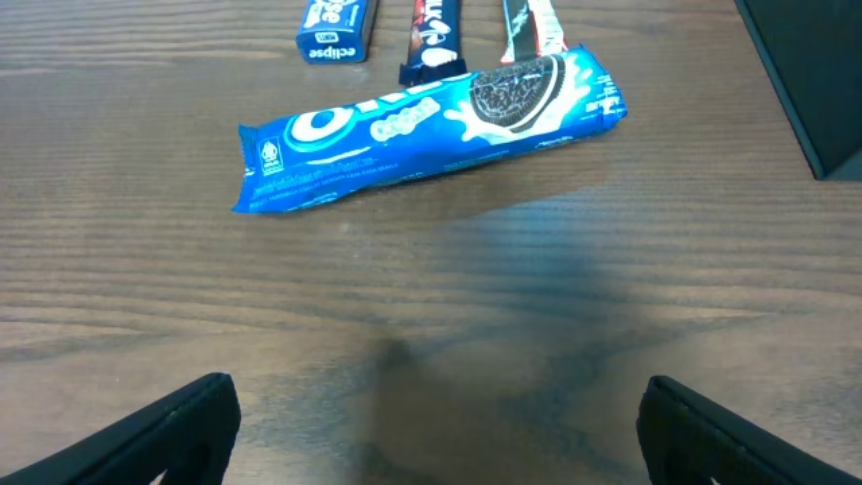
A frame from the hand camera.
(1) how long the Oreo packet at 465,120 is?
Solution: about 6.7 inches
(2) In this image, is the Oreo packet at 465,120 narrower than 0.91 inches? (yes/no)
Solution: no
